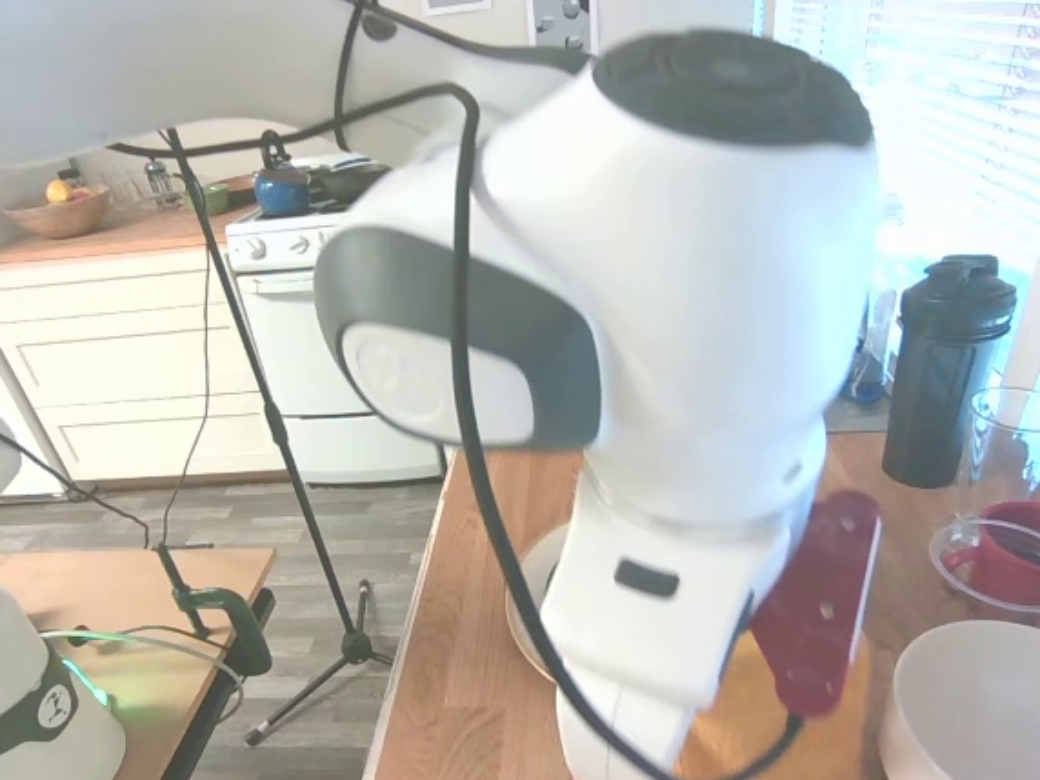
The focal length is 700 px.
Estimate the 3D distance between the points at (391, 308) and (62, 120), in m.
0.17
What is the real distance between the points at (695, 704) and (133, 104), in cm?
31.5
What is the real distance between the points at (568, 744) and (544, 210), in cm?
20.0
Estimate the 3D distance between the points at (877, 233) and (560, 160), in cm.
8.5
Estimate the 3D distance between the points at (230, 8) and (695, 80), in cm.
21.3
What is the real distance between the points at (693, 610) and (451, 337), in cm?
12.1
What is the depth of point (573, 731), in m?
0.27
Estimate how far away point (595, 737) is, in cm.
26.0
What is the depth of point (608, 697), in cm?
25.1
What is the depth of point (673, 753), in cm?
24.8
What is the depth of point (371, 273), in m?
0.21
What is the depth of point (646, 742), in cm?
24.8
